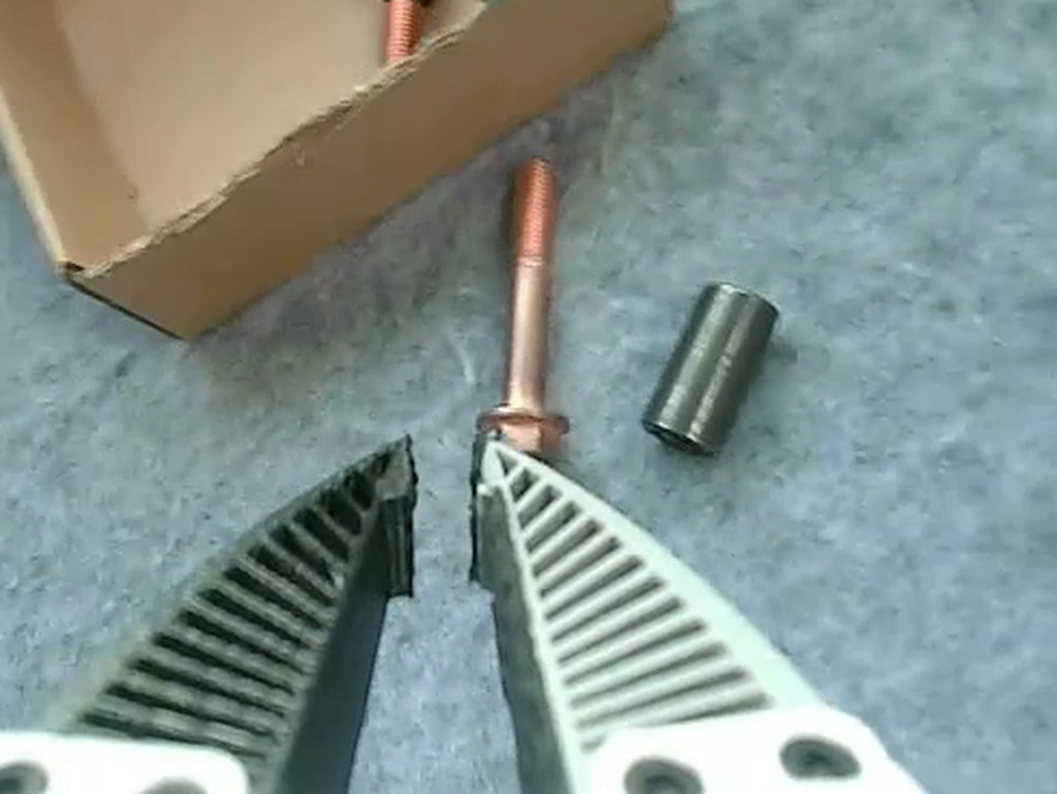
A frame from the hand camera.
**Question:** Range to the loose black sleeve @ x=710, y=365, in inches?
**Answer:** Maybe 7.8 in.

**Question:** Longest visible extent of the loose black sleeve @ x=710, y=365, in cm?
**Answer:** Probably 3.5 cm.

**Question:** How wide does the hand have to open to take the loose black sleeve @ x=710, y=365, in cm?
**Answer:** That'd be about 1.6 cm.

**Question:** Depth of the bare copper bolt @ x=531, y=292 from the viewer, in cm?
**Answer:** Estimated at 22.0 cm.

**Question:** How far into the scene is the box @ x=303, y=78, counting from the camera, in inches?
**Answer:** Estimated at 10.5 in.

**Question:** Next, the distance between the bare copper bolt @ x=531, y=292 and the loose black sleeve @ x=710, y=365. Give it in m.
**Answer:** roughly 0.044 m

